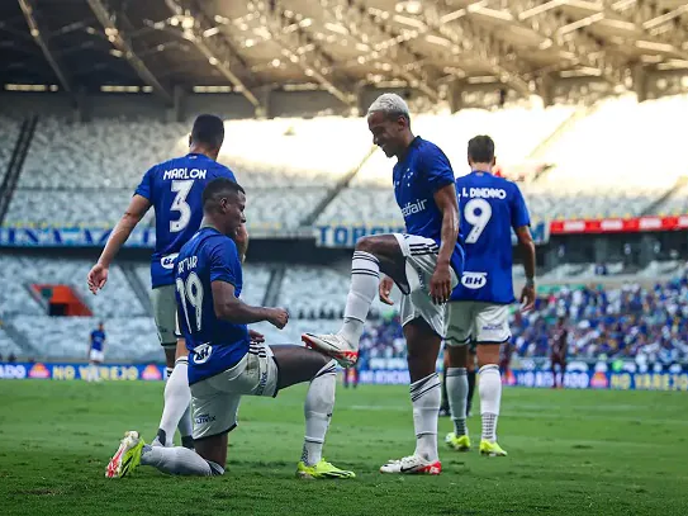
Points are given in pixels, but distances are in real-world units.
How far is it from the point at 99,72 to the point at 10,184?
22.4 feet

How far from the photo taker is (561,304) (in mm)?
40417

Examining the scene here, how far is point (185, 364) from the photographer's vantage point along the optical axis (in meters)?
7.84

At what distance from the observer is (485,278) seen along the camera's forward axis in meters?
9.96

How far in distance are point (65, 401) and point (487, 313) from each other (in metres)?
11.1

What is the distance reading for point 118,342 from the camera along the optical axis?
46.0 meters

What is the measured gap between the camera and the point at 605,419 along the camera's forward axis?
16.8m

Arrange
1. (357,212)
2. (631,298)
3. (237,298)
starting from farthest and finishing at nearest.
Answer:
1. (357,212)
2. (631,298)
3. (237,298)

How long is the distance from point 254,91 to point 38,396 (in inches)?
1379

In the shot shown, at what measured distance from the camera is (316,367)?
7.22 m

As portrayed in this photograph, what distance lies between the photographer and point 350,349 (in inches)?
280

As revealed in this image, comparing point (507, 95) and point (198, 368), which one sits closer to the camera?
point (198, 368)

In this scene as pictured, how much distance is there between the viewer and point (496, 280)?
996 centimetres

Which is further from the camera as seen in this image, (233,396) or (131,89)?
(131,89)

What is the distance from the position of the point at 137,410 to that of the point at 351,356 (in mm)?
10386

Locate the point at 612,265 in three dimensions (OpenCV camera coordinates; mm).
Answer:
(9988, 283, 43192)

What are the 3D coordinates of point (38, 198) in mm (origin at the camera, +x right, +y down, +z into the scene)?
(-13490, -2631, 51719)

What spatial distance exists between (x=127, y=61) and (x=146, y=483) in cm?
4819

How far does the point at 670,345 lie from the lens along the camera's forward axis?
35.1 m

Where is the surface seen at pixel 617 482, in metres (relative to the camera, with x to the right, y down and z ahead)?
(1.76, 1.44, 7.48)

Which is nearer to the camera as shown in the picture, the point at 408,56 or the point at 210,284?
the point at 210,284

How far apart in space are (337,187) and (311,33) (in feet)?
22.1

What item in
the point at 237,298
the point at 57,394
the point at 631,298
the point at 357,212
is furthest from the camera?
the point at 357,212
